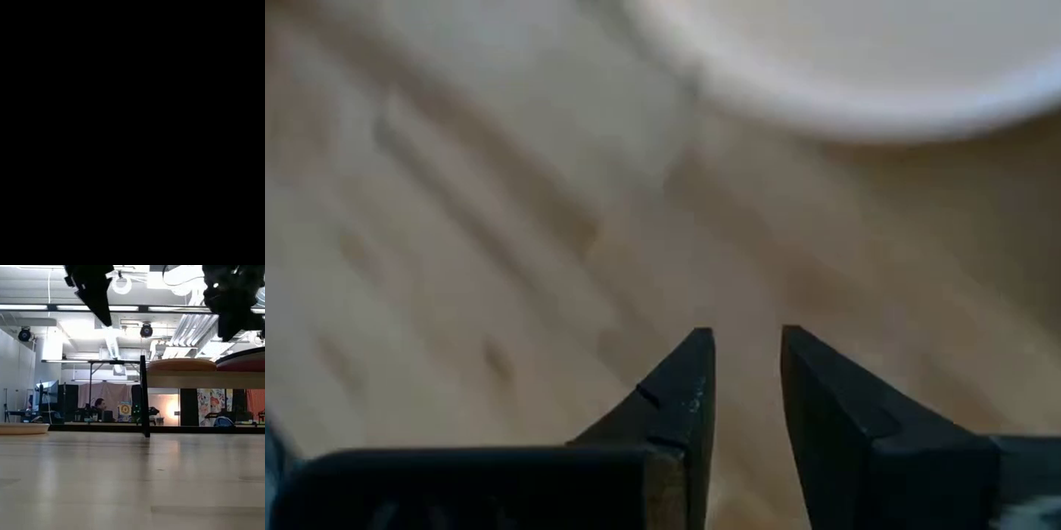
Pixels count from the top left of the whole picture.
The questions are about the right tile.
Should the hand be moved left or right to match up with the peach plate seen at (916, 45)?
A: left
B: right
B: right
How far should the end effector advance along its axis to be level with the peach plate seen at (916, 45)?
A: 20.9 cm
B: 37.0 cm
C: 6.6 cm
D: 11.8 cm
A: 20.9 cm
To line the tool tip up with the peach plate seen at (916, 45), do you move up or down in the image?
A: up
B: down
A: up
